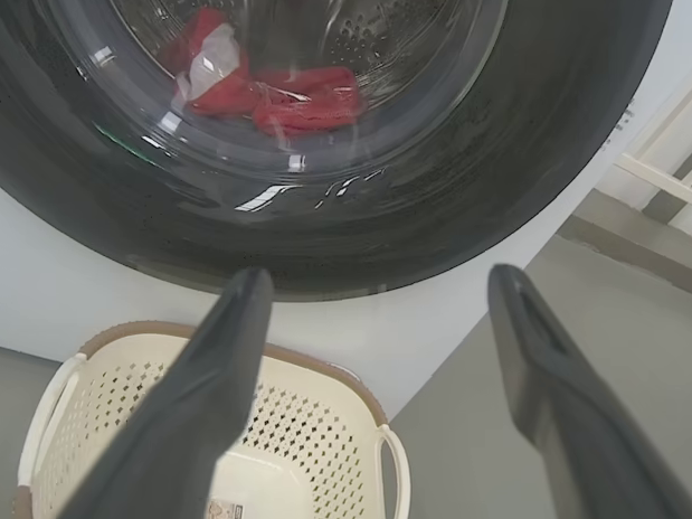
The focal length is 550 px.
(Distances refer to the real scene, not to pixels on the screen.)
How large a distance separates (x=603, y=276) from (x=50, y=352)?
1.29m

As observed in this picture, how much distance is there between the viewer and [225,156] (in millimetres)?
440

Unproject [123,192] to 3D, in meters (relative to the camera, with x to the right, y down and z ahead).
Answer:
(-0.166, -0.049, 0.414)

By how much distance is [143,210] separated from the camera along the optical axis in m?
0.42

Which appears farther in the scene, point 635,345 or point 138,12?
point 635,345

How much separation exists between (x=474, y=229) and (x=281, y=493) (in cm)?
37.2

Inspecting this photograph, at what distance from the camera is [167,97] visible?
0.44 meters

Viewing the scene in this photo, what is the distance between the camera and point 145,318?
53.6 cm

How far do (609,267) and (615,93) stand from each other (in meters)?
1.27

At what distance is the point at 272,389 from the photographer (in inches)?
22.63

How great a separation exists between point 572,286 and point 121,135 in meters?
1.14

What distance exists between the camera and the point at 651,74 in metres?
0.38

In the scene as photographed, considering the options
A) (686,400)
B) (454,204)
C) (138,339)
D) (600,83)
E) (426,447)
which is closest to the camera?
(600,83)

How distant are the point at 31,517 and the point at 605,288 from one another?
1.32m

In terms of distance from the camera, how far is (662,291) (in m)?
1.51

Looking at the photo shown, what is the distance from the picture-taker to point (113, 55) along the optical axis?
1.350 ft

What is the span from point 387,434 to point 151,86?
0.38 meters

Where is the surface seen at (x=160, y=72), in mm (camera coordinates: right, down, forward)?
(-154, -155, 453)

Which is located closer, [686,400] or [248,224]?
[248,224]

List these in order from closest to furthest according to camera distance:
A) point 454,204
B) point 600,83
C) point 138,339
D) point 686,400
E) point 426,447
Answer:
point 600,83, point 454,204, point 138,339, point 426,447, point 686,400

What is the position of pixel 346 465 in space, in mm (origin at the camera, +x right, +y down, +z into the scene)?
(1, 213, 570)

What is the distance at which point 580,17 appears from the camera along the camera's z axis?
322 mm

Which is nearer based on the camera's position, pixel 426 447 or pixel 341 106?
pixel 341 106
